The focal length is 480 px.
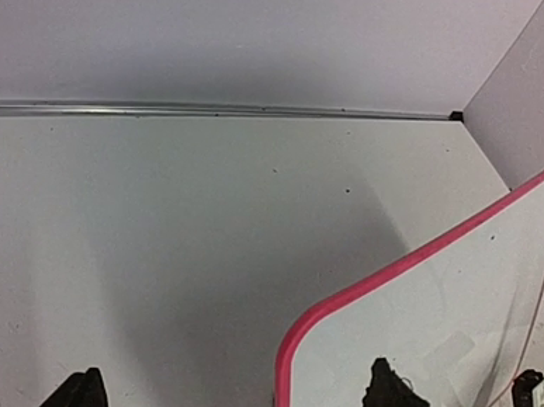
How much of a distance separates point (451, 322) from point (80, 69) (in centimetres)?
49.6

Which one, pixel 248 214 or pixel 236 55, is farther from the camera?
pixel 236 55

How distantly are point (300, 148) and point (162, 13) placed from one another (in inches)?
10.45

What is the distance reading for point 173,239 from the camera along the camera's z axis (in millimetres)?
502

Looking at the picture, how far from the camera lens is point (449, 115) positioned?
917 millimetres

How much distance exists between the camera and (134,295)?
0.445 meters

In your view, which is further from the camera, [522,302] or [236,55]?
[236,55]

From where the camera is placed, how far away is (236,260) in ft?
1.690

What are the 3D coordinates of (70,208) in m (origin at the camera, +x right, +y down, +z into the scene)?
(-0.211, 0.008, 0.476)

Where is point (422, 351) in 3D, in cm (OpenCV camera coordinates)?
(10.2, 10.2, 30.6)

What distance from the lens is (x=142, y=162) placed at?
1.804 ft

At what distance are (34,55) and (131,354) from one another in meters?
0.363

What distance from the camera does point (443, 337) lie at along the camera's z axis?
32.2 cm

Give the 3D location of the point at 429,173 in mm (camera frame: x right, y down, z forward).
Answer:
(254, -45, 744)

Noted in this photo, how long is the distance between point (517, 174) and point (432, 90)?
0.759 ft

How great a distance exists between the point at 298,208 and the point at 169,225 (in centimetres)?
16.7

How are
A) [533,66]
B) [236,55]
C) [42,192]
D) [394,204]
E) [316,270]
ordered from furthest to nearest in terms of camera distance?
1. [533,66]
2. [394,204]
3. [236,55]
4. [316,270]
5. [42,192]

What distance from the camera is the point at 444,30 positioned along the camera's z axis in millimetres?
708

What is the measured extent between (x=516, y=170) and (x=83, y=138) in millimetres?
750

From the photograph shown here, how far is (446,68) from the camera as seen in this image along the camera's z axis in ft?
2.586

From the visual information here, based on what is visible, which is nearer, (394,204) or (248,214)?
(248,214)

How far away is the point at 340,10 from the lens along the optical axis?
607 millimetres

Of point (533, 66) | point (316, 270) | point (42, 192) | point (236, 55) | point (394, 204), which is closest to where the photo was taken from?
point (42, 192)
